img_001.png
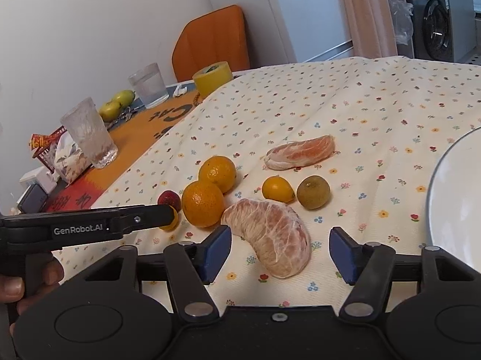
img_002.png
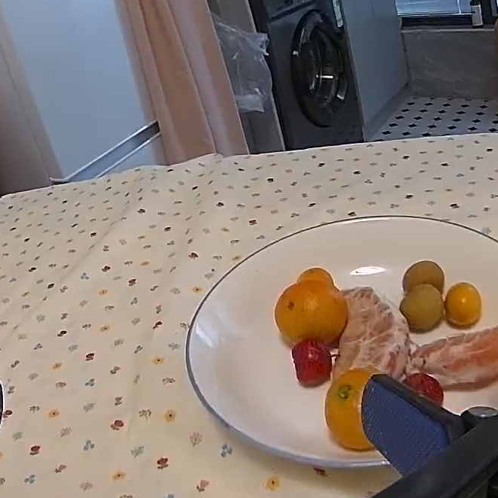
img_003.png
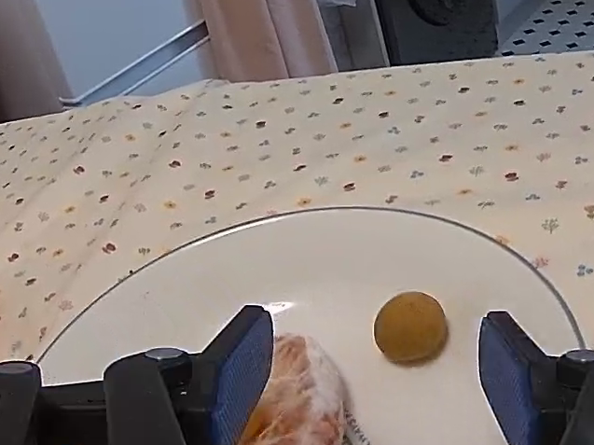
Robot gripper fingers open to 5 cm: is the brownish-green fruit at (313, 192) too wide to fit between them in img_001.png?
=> No
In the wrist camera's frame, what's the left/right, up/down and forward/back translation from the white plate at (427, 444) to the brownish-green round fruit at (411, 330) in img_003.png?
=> 0.5 cm to the left, 3.5 cm up and 2.4 cm forward
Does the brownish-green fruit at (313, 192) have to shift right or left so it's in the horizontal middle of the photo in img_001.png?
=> Left
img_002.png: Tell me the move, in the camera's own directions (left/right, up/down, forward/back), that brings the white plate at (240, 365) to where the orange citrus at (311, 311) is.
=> 4.0 cm to the right, 3.3 cm up and 1.1 cm back
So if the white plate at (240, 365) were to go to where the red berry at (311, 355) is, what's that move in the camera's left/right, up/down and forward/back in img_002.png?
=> 3.7 cm to the right, 1.0 cm up and 2.3 cm back
